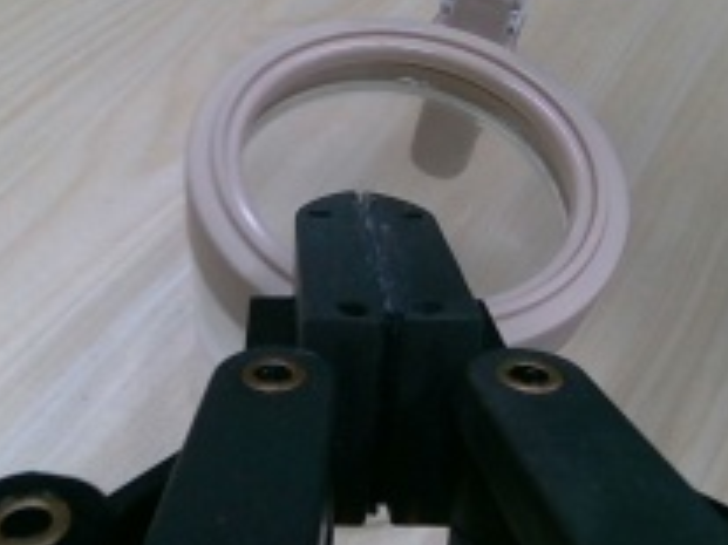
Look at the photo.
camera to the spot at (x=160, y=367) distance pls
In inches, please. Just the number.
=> 8.2
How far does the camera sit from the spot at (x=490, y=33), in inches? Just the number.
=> 6.5
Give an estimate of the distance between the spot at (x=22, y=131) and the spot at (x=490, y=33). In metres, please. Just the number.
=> 0.164
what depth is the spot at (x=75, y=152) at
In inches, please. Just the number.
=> 9.7
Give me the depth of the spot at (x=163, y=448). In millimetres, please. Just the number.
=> 196
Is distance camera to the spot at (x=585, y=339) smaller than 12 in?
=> Yes
